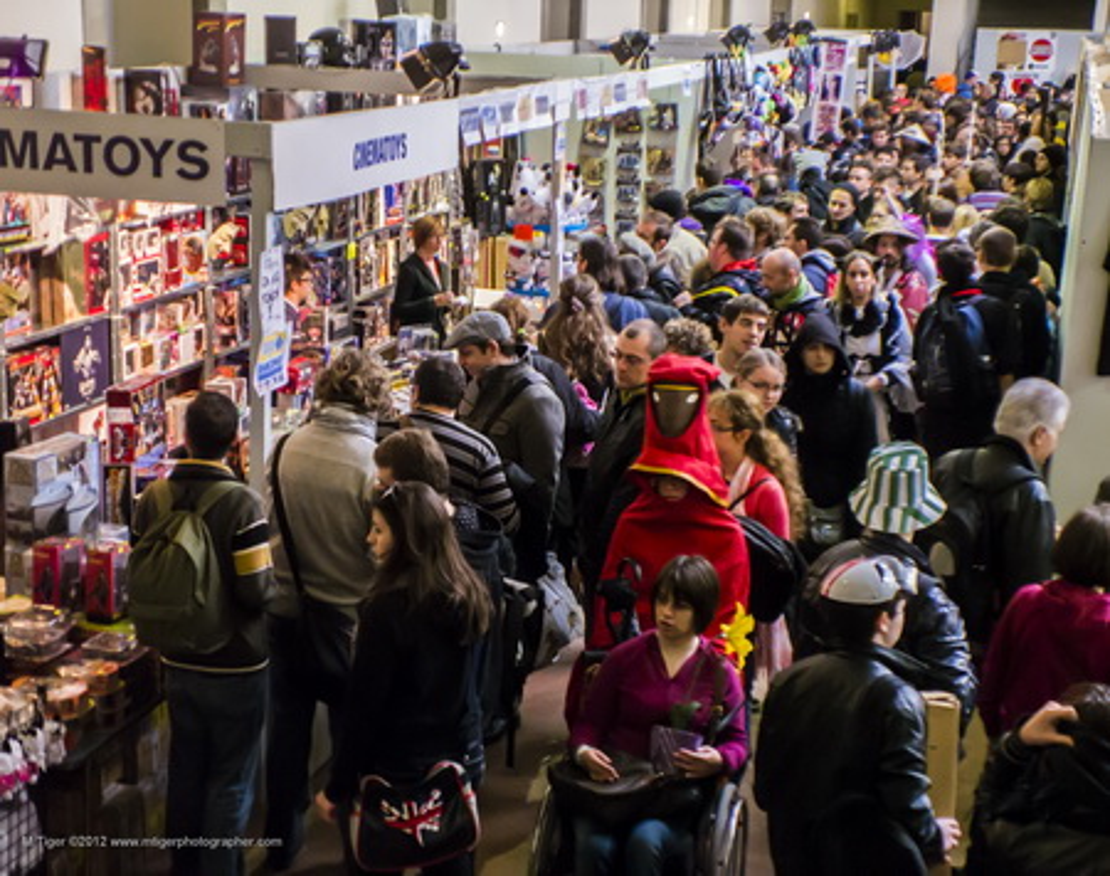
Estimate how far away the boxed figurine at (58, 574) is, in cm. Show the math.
Edges: (58, 536), (58, 608)
True size ≈ 20.3 cm
Size in the image = 608 − 536 = 72 px
Focal length ≈ 1560 px
Distance from the camera = focal length × true size / size in the image = 1560 × 20.3 / 72 = 439.8 cm
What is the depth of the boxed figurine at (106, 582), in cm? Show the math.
Edges: (108, 540), (102, 624)
True size ≈ 24.3 cm
Size in the image = √((108 − 102)² + (624 − 540)²) = 84 px
Distance from the camera = focal length × true size / size in the image = 1560 × 24.3 / 84 = 451.3 cm
